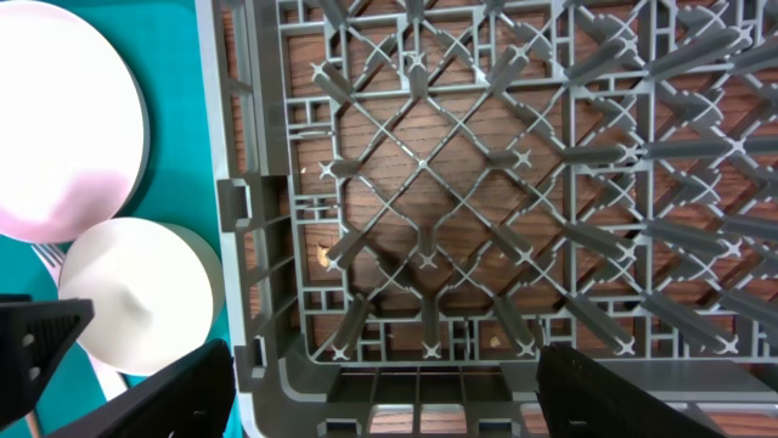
<question>Measuring the gap starting at the fork @ (50, 253) and ending at the gripper, which direction would the ruler point, from the camera's view, left or right?</question>
<answer>right</answer>
<question>Which half of the photo, left or right, would you crop off to keep the fork @ (50, 253)?</question>
<answer>right</answer>
